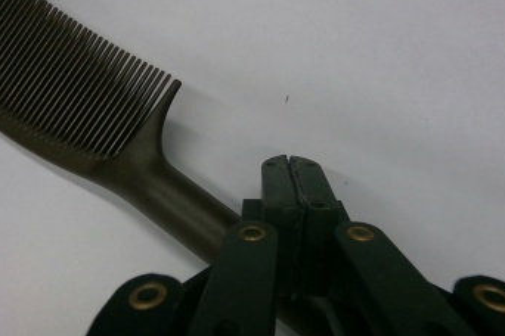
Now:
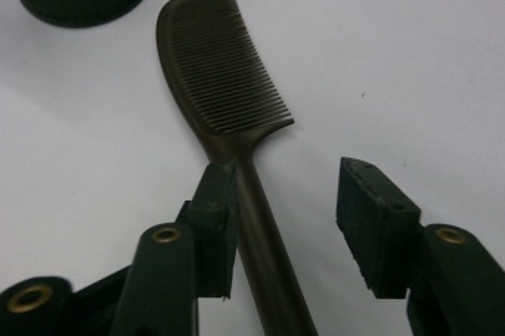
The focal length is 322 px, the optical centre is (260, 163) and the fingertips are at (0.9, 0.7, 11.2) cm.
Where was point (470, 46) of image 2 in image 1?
[408, 27]
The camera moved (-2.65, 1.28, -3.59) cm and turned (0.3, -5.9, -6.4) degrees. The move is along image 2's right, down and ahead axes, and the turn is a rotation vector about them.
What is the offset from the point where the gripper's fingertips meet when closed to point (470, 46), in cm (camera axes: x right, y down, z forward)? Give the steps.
In image 1: (408, 27)
Lens distortion: small
With the camera's turn undone = (408, 27) rotated by (-0.3, 5.9, 6.4) degrees = (465, 41)
Shift in x = 465 - 470 = -5 px, too small to triangulate
Depth by eye ≈ 18.0 cm
Right of the camera = (x - centre x) · depth / focal length = (470 - 260) · 18.0 / 322 = 11.7 cm
Down from the camera = (y - centre y) · depth / focal length = (46 - 163) · 18.0 / 322 = -6.5 cm
Offset = (right, down, depth) - fingertips = (11.7, -6.5, 18.0) - (0.9, 0.7, 11.2) = (10.8, -7.2, 6.8) cm
Between the fingers? no
